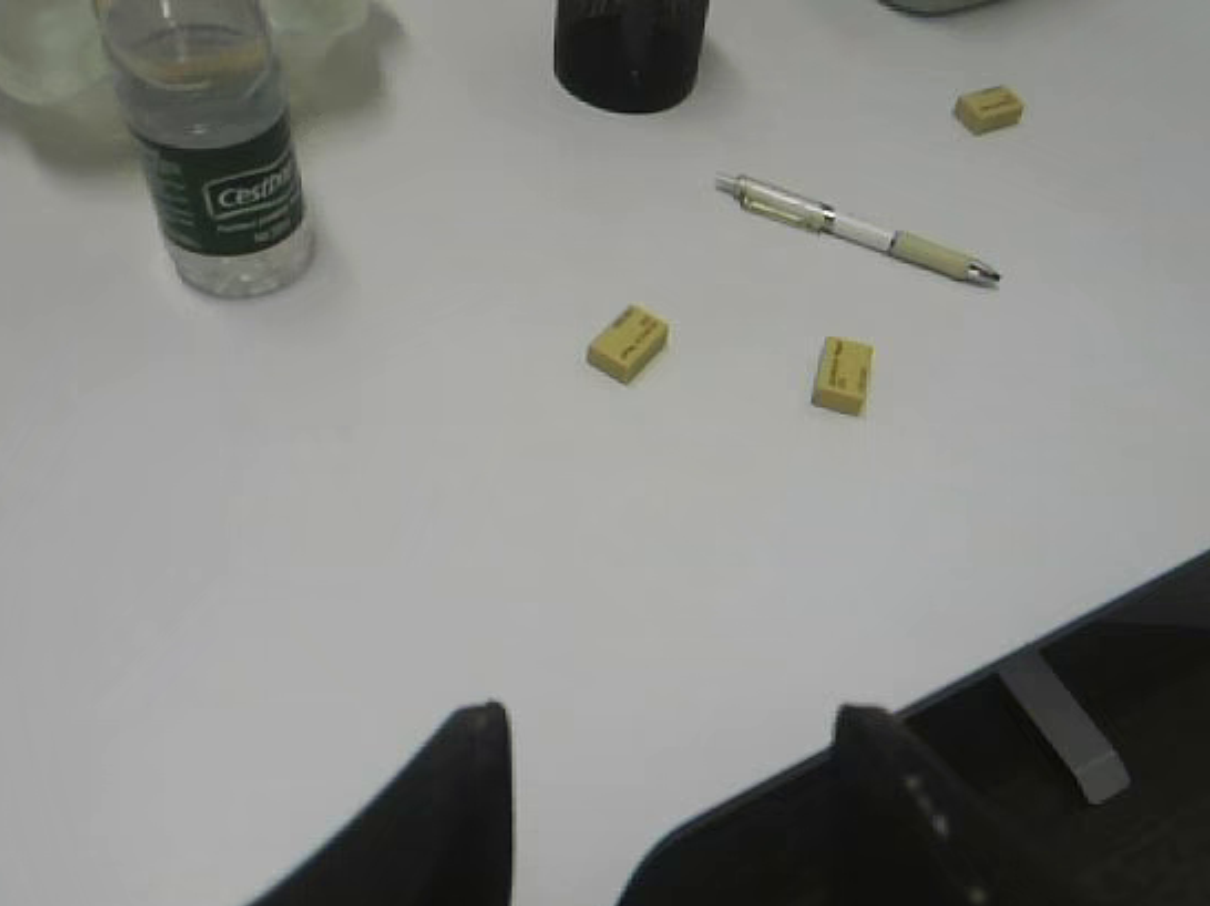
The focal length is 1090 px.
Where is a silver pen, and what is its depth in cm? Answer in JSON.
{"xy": [761, 198], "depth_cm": 52.5}
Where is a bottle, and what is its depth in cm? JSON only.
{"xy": [193, 60], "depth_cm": 37.4}
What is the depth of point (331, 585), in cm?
38.1
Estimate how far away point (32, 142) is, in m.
0.498
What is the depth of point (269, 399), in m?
0.427
